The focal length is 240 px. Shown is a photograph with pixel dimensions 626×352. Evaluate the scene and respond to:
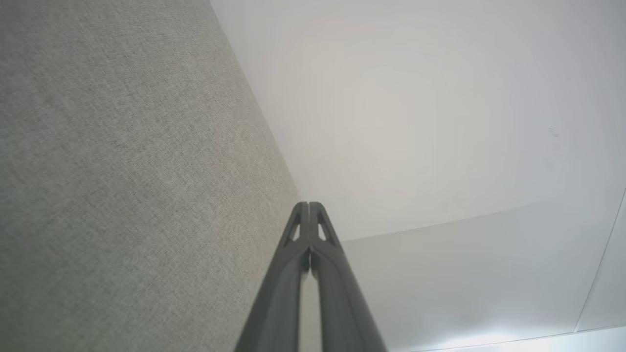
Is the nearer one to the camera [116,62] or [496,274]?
[116,62]

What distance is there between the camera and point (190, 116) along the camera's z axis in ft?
0.742

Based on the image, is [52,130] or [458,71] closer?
[52,130]

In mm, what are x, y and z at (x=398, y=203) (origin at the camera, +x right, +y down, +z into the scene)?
(275, 114, 759)

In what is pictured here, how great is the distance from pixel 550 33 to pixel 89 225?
72.7 centimetres

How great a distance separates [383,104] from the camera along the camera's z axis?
24.04 inches

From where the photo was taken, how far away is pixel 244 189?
27.4cm

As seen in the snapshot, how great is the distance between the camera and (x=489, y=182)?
0.659 m

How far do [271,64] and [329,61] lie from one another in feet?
0.486

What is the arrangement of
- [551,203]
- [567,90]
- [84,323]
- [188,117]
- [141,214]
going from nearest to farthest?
[84,323], [141,214], [188,117], [567,90], [551,203]

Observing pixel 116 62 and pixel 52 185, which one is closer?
pixel 52 185

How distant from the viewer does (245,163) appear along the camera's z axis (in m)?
0.294

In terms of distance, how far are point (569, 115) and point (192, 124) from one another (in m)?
0.762

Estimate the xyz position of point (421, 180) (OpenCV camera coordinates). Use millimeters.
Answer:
(326, 36, 704)

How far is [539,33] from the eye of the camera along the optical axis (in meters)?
0.441

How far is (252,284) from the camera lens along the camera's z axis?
24.1cm

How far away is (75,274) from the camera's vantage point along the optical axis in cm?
12.0

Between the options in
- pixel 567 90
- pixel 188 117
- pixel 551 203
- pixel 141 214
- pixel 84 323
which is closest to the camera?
pixel 84 323

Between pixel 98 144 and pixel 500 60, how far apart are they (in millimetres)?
666

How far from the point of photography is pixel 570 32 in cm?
42.9

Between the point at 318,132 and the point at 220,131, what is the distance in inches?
17.22

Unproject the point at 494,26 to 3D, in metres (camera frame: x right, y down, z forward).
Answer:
(0.363, -0.282, 0.457)

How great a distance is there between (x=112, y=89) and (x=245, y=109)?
0.188 m
